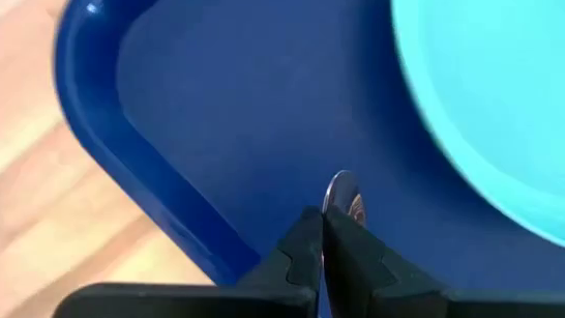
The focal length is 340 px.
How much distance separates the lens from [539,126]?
0.192 metres

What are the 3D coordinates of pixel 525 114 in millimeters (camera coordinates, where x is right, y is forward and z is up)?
(142, 192, 26)

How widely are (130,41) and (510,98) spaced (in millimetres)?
217

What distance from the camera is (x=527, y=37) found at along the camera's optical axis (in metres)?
0.195

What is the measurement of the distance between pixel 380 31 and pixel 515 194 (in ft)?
0.382

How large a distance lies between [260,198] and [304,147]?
0.037m

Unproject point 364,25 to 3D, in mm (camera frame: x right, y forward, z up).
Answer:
(47, 191, 76)

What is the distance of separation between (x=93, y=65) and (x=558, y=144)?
0.261 metres

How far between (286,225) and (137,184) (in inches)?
3.11

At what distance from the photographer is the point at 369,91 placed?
190 millimetres

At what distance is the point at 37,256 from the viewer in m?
0.174

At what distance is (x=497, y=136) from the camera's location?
18.9 centimetres

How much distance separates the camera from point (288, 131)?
7.33 inches

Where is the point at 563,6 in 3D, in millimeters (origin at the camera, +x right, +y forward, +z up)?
(169, 197, 91)

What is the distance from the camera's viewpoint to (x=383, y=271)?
63 mm

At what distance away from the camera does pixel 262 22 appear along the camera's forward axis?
18.7 centimetres

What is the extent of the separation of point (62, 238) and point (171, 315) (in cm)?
17.5

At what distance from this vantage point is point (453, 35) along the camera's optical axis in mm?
192
